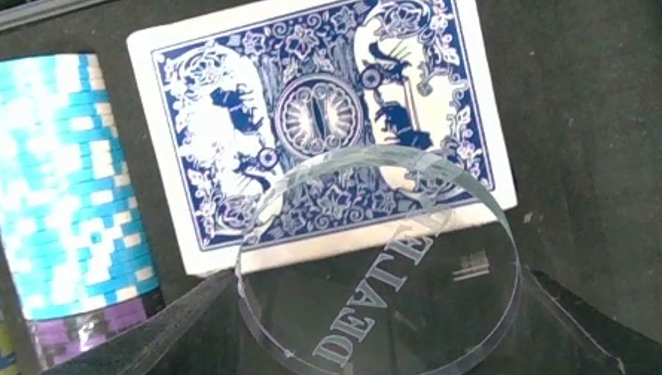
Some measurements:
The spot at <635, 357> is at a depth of 8.5 centimeters.
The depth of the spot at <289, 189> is 16.2 centimeters.
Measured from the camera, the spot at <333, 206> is 16.0 centimeters away.
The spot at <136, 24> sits 17.9 centimeters from the camera.
